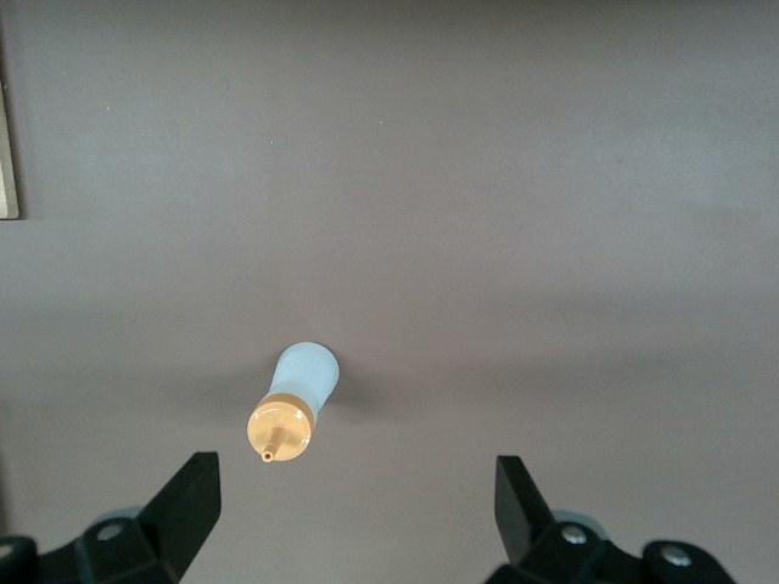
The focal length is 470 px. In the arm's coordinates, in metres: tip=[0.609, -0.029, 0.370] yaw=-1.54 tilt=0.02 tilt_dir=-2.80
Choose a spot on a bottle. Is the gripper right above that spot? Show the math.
Bottle: pixel (293, 403)
Where the gripper would land: (377, 303)
Offset right in the picture ≈ -0.068 m
Offset up in the picture ≈ -0.059 m
Picture right, in the arm's axes = (cos(yaw), sin(yaw)) = (cos(-1.54), sin(-1.54)) = (0.031, -1.000)
Picture up, in the arm's axes = (-sin(yaw), cos(yaw)) = (1.000, 0.031)
Move = offset right * picture right + offset up * picture up = -0.068 * (0.031, -1.000) + (-0.059) * (1.000, 0.031) = (-0.061, 0.066) m
New position = tip + move = (0.609, -0.029) + (-0.061, 0.066) = (0.548, 0.037) m
Distance to move = sqrt((-0.061)^2 + 0.066^2) = 0.090 m
Lined up (within 0.02 m)? 0.090 >= 0.02, so no
